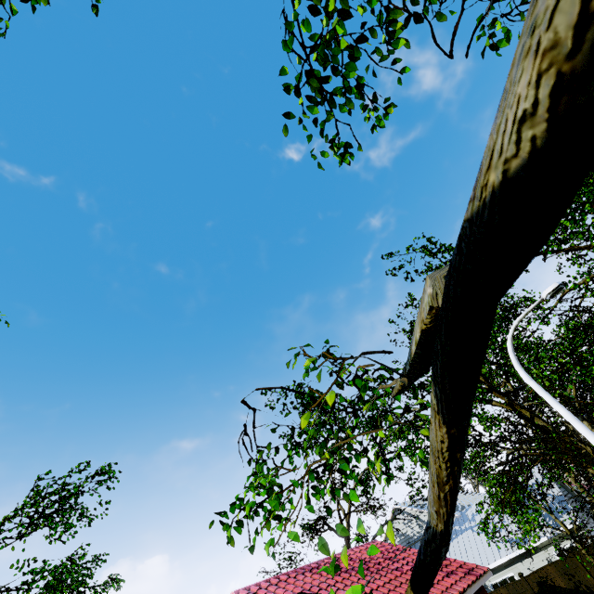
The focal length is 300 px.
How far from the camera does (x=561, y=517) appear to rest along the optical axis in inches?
757

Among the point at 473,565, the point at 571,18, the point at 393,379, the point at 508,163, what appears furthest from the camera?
the point at 473,565

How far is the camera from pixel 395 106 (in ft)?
14.0

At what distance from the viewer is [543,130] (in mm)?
542

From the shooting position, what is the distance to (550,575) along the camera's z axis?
1761 centimetres

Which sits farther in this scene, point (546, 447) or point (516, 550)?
point (516, 550)

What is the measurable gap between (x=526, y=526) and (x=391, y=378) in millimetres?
14593

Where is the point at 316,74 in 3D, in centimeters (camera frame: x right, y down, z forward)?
(23, -251, 335)

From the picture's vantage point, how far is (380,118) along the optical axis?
4.60 m

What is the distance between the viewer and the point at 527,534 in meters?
11.9

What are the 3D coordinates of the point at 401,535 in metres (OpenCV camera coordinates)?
(9.89, 22.63, 28.12)

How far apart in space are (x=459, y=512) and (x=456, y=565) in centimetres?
1329

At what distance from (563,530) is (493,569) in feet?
18.8

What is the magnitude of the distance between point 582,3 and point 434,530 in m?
1.63

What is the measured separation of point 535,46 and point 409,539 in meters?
36.9

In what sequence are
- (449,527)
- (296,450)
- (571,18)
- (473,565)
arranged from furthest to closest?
(473,565), (296,450), (449,527), (571,18)

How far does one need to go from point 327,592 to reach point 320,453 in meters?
12.9

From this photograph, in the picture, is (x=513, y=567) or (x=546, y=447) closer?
(x=546, y=447)

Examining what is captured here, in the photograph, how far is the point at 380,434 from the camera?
245 cm

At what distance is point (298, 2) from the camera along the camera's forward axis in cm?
257

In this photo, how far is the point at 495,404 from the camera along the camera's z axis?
15.4 metres

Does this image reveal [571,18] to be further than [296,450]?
No

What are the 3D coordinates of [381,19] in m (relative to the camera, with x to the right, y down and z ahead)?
(0.86, -2.83, 3.02)
